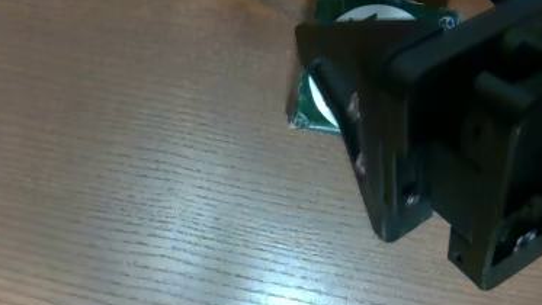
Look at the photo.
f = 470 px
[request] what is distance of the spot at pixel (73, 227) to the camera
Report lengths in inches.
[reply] 9.9
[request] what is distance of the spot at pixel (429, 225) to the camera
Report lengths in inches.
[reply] 9.7
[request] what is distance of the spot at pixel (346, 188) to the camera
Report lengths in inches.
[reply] 9.6
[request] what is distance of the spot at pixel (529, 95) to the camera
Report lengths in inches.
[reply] 3.5
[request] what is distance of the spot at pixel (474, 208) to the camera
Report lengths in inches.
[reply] 4.4
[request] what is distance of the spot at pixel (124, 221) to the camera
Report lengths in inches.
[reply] 9.8
